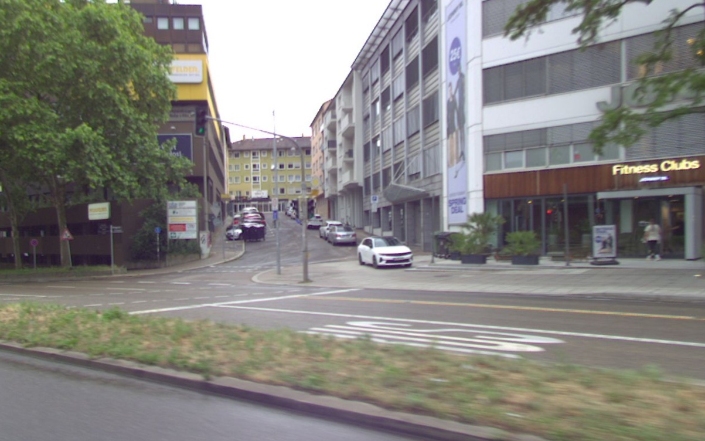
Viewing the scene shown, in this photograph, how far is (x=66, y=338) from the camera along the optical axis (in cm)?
860

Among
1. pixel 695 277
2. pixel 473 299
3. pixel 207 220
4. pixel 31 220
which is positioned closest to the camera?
pixel 473 299

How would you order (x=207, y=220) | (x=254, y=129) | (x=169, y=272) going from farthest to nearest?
(x=207, y=220)
(x=169, y=272)
(x=254, y=129)

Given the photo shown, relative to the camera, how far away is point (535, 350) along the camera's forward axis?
26.5 feet

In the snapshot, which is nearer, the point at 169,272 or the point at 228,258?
the point at 169,272

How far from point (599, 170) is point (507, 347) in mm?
21247

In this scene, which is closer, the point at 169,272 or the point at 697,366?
the point at 697,366

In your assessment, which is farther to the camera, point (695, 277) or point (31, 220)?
point (31, 220)

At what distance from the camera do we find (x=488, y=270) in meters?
24.1

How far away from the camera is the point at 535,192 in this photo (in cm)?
2891

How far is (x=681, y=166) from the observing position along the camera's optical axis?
25367 millimetres

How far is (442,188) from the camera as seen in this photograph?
35.6 metres

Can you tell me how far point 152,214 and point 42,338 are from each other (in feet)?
115

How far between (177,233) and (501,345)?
35.8 meters

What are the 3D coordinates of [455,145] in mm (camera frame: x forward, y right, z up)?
(33287, 5638, 4039)

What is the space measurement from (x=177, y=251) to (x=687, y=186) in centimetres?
3063

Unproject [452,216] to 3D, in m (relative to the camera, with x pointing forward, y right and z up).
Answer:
(33.96, 5.61, 0.22)

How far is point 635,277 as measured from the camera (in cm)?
1884

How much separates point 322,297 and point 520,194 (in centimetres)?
1520

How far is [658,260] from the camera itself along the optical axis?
23832mm

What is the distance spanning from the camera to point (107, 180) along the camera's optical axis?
3437 cm

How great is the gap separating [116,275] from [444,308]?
1099 inches

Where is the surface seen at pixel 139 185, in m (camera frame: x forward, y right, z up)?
(37.18, -13.91, 2.26)
